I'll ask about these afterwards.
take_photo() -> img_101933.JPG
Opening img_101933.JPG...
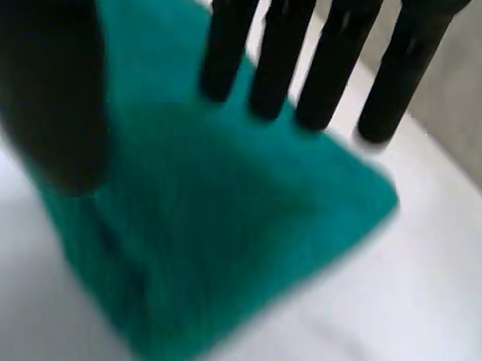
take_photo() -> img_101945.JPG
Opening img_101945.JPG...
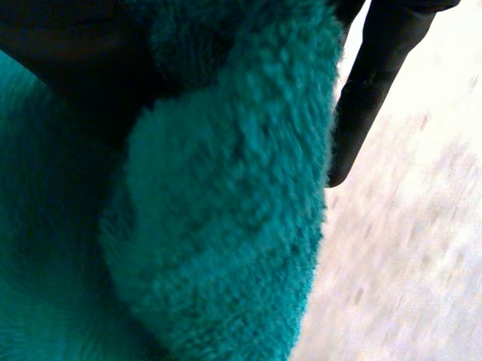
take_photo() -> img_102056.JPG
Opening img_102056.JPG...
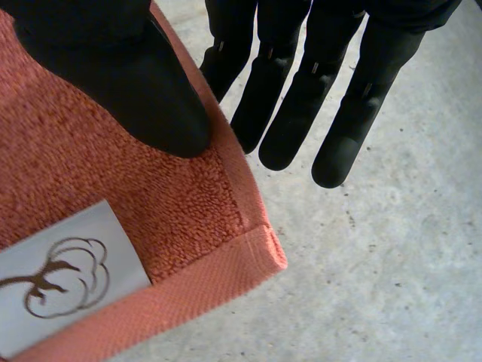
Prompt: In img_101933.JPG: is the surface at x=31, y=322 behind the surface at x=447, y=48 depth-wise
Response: No.

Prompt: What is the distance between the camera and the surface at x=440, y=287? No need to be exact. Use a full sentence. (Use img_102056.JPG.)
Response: The distance between the lens and the surface at x=440, y=287 is 677 millimeters.

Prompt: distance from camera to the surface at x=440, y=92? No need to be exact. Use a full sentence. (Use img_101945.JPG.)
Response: The distance between the camera and the surface at x=440, y=92 comes out to 590 millimeters.

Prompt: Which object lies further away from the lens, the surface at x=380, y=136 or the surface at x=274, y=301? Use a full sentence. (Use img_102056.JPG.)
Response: Of the surface at x=380, y=136 and the surface at x=274, y=301, the one with the larger depth is the surface at x=380, y=136.

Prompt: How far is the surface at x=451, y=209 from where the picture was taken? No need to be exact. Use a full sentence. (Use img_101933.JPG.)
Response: The camera sees the surface at x=451, y=209 at a depth of 432 millimeters.

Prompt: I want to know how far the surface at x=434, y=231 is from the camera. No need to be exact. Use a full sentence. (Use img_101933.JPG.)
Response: The surface at x=434, y=231 lies at roughly 358 millimeters from the camera.

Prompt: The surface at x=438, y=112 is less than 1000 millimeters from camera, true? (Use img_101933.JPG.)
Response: Yes.

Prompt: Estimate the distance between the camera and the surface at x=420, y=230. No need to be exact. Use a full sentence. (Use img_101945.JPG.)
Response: The range from the camera to the surface at x=420, y=230 is 503 millimeters.

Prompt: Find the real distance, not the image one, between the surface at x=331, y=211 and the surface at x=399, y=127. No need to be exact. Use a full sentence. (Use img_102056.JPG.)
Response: The Euclidean distance from the surface at x=331, y=211 to the surface at x=399, y=127 measures 316 millimeters.

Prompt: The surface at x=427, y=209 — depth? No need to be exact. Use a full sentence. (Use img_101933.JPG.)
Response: The surface at x=427, y=209 appears at a camera distance of 383 millimeters.

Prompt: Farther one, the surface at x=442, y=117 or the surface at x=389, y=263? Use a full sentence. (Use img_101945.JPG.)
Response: For the surface at x=442, y=117 versus the surface at x=389, y=263, the deeper object is the surface at x=442, y=117.

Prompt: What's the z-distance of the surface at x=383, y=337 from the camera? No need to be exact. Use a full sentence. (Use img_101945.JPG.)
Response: The camera sees the surface at x=383, y=337 at a depth of 448 millimeters.

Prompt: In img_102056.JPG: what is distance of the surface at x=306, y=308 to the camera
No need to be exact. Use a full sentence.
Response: From the lens, the surface at x=306, y=308 is about 556 millimeters away.

